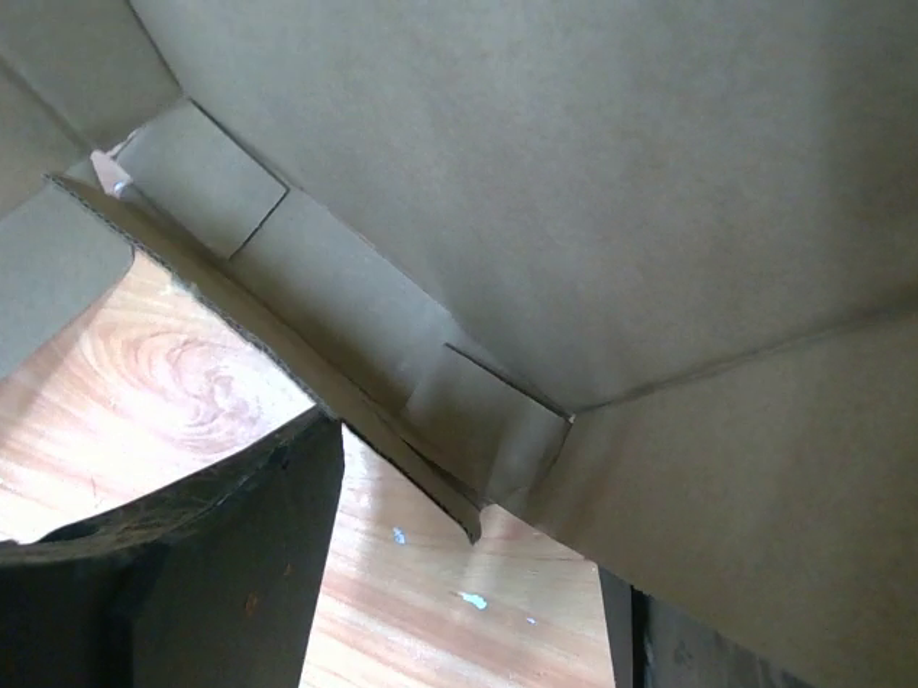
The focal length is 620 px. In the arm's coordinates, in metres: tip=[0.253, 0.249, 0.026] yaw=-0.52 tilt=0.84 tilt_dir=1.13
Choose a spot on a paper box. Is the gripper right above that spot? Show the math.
Paper box: pixel (409, 206)
Where the gripper would land: (462, 417)
Gap right in the image: about -0.007 m
Gap up in the image: about 0.046 m
Image right, in the arm's axes = (cos(yaw), sin(yaw)) = (cos(-0.52), sin(-0.52)) = (0.868, -0.497)
Image up, in the arm's axes = (-sin(yaw), cos(yaw)) = (0.497, 0.868)
Move = gap right * image right + gap up * image up = -0.007 * (0.868, -0.497) + 0.046 * (0.497, 0.868) = (0.017, 0.043) m
Target = tip + move = (0.253, 0.249) + (0.017, 0.043) = (0.270, 0.292) m
Distance to move = sqrt(0.017^2 + 0.043^2) = 0.046 m
Lined up (within 0.02 m)? 0.046 >= 0.02, so no
